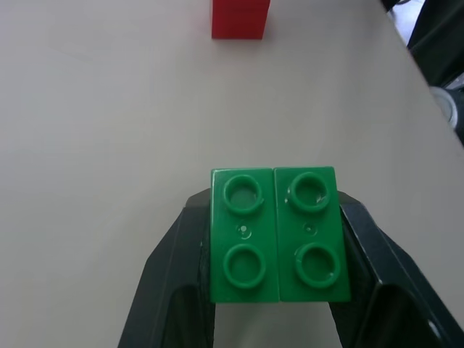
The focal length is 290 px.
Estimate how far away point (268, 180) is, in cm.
7.7
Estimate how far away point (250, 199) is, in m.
0.076
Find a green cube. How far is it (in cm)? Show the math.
Location: (243, 275)
Edges: (244, 169), (244, 301)
Apparent size = 301 - 169 = 132 px
Real size ≈ 3.4 cm
Distance = focal length · real size / apparent size = 290 · 3.4 / 132 = 7.5 cm
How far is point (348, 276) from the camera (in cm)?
6.8
